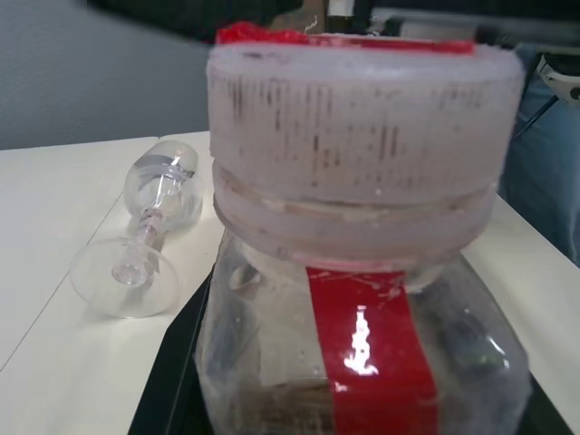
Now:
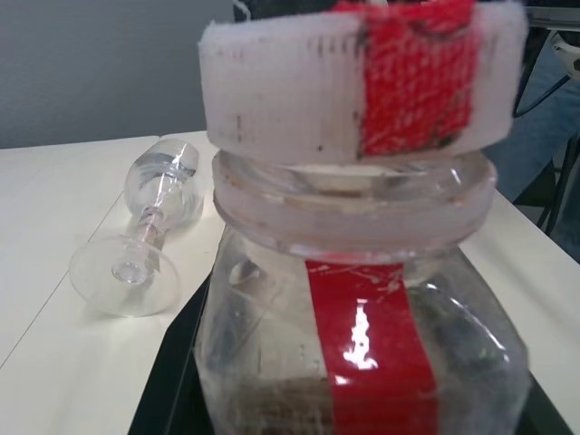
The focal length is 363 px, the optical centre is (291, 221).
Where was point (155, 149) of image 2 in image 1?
[154, 151]
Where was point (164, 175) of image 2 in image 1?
[163, 177]
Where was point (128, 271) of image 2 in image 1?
[127, 273]
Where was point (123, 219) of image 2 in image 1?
[123, 221]
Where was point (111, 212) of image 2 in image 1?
[111, 213]
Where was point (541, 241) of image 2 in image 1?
[537, 242]
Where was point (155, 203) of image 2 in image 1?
[154, 205]
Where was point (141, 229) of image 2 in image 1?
[141, 231]
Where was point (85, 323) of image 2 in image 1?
[85, 325]
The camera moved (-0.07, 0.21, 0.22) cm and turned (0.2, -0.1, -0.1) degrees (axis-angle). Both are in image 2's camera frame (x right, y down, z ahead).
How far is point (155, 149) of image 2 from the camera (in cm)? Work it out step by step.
Same point in image 1: (154, 151)
Lens distortion: small
Corrected for the turn = (154, 151) rotated by (-0.2, 0.1, 0.1) degrees = (155, 152)
Disparity in y = 152 - 149 = 3 px, too small to triangulate
Depth by eye ≈ 37.8 cm
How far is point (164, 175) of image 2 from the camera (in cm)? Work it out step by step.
Same point in image 1: (163, 177)
Lens distortion: small
Corrected for the turn = (163, 177) rotated by (-0.2, 0.1, 0.1) degrees = (164, 178)
Disparity in y = 178 - 175 = 3 px, too small to triangulate
Depth by eye ≈ 34.9 cm
